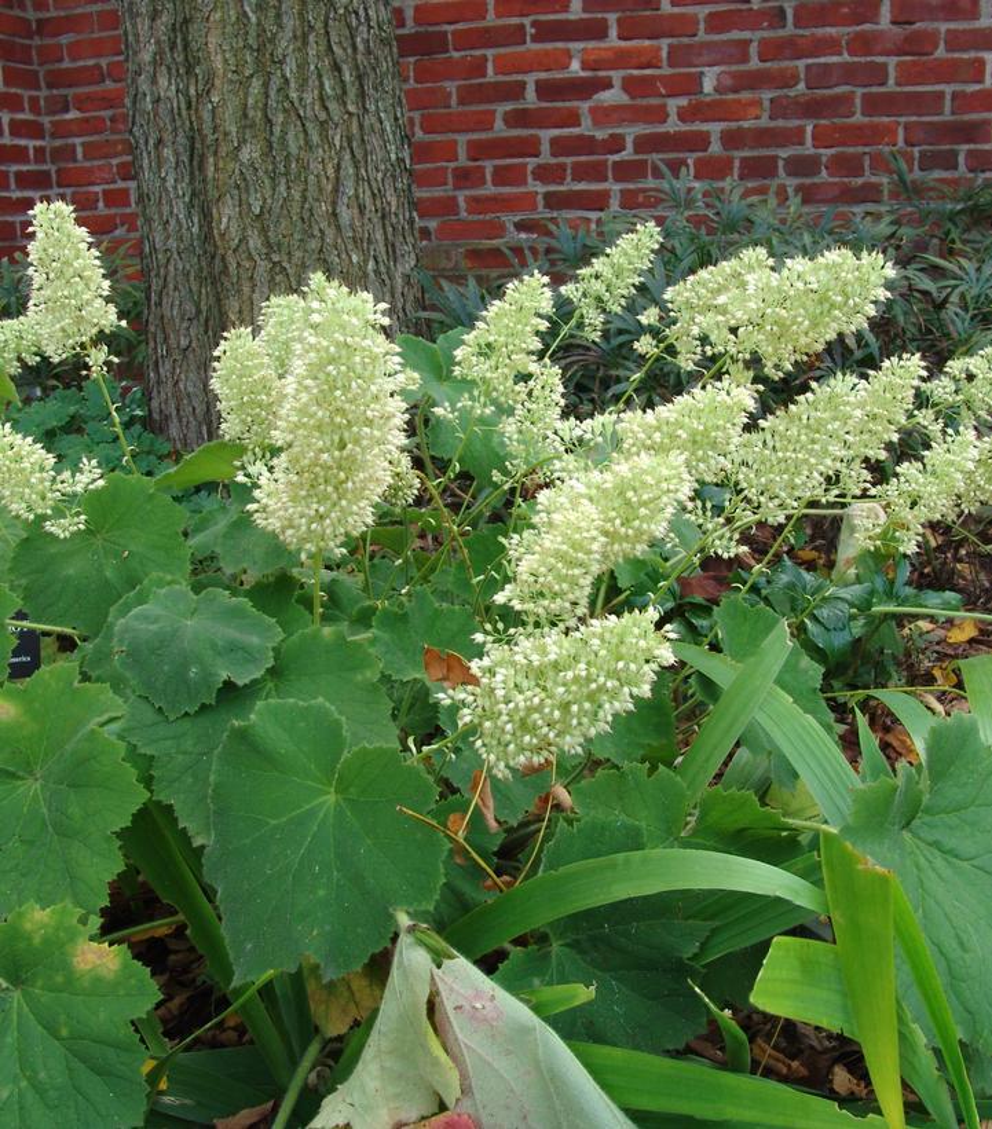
**Question:** camera distance: the flower bud cluster seen at x=557, y=686 less than pixel x=21, y=459? Reply YES or NO.
**Answer:** YES

**Question:** Could you estimate how far the creamy flower spike seen at x=333, y=425 is from the camera? No need to be exact. Write numbers in words.
**Answer:** one thousand ninety-six millimetres

**Question:** Give me the depth of pixel x=39, y=779. No need to be exact. Write numbers in words.
**Answer:** one thousand one hundred one millimetres

**Question:** Estimate how far from the lens pixel x=92, y=857 is. No need to be exact. Write numbers in words.
**Answer:** one thousand sixty-four millimetres

**Question:** Quick one: depth of pixel x=570, y=884? No need to be exact. Write numbers in words.
**Answer:** one thousand thirty-seven millimetres

